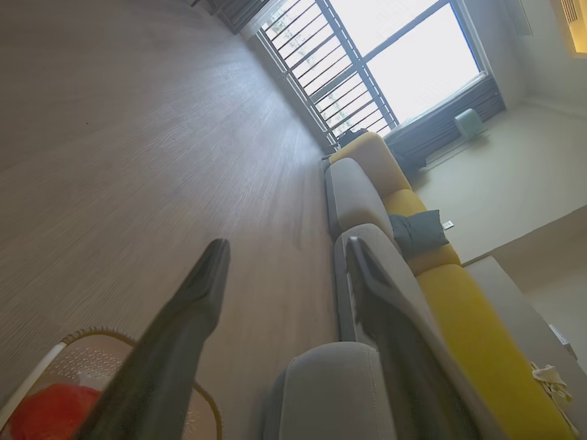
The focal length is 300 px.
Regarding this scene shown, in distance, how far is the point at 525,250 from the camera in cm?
215.8

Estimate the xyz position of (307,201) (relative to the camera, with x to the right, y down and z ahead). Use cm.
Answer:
(9.0, -12.1, 201.3)

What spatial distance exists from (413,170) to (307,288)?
2.724 meters

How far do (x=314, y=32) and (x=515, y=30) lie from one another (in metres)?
2.044

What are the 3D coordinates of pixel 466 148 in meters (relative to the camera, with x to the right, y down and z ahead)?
(1.934, -0.799, 3.303)

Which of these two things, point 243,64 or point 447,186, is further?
point 447,186

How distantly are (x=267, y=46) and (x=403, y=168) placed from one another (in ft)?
6.817

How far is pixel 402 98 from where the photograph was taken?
353.2 centimetres

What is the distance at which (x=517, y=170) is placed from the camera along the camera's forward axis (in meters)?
2.581

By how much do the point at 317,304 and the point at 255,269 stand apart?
1.363 feet

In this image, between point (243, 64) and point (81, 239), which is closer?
point (81, 239)

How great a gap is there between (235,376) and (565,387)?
1.462m

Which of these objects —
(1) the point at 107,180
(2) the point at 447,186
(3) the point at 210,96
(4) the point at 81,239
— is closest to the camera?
(4) the point at 81,239

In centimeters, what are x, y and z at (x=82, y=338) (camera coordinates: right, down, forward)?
(-27.4, 15.5, 38.9)

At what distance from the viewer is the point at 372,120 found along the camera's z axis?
3676mm

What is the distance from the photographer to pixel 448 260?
1.956 m

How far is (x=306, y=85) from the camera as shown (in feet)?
11.600

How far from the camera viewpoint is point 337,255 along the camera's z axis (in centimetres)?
173.5

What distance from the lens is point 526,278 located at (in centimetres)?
211.7

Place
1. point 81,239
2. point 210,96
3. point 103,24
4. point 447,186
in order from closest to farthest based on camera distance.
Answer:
point 81,239 < point 103,24 < point 210,96 < point 447,186

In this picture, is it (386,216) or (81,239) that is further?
(386,216)

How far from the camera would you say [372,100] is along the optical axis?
356.6 centimetres

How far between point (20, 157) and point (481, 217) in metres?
2.833
